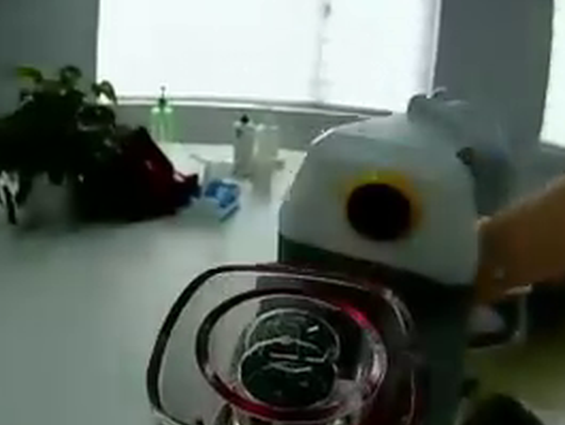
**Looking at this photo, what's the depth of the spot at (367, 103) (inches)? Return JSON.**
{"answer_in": 90.1}

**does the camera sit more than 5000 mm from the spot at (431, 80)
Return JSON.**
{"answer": false}

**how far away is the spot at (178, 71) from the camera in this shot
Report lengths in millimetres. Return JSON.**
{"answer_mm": 2312}

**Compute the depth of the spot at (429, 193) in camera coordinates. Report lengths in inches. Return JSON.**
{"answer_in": 5.8}

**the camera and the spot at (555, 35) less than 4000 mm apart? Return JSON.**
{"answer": true}

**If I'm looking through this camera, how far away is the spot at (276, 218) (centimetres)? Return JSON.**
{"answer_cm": 101.5}

